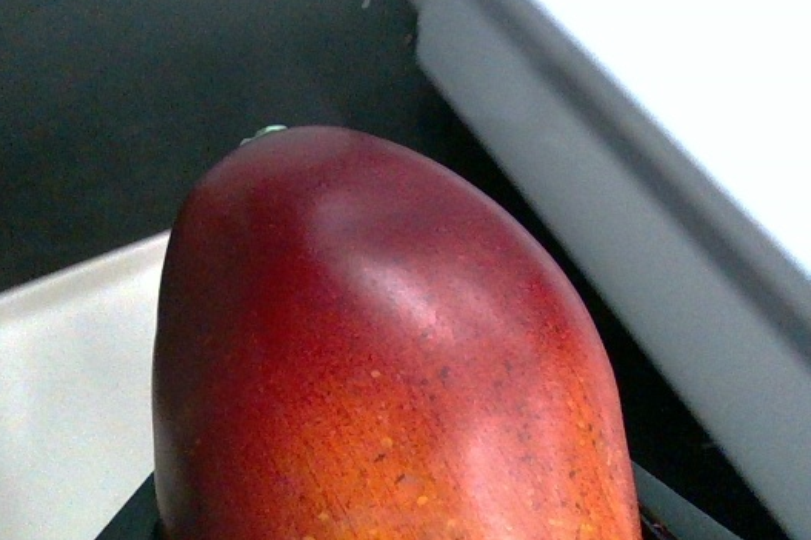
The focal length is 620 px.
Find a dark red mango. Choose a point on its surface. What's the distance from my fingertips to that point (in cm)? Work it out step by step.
Where the fingertips would meet: at (386, 451), depth ≈ 10.0 cm
Dark red mango: at (391, 463), depth ≈ 6.1 cm
Ahead = object depth − fingertip depth = 6.1 − 10.0 = -3.9 cm
Right of the fingertips ≈ -0.3 cm
Down from the fingertips ≈ -0.8 cm
Total distance = √(ahead² + right² + down²) = √((-3.9)² + (-0.3)² + (-0.8)²) = 4.0 cm
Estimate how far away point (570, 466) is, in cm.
6.5
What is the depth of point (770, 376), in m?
0.15
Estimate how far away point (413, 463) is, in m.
0.06
